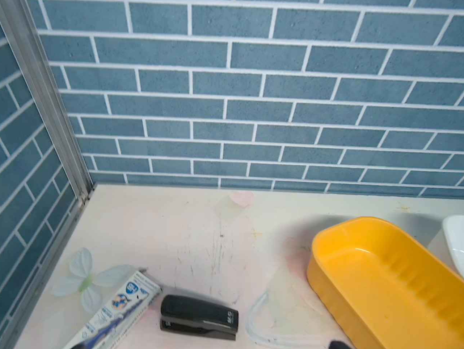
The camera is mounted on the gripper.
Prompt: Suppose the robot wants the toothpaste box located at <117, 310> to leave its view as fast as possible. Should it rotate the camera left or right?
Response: Right.

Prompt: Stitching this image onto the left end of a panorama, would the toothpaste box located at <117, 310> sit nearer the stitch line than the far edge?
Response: No.

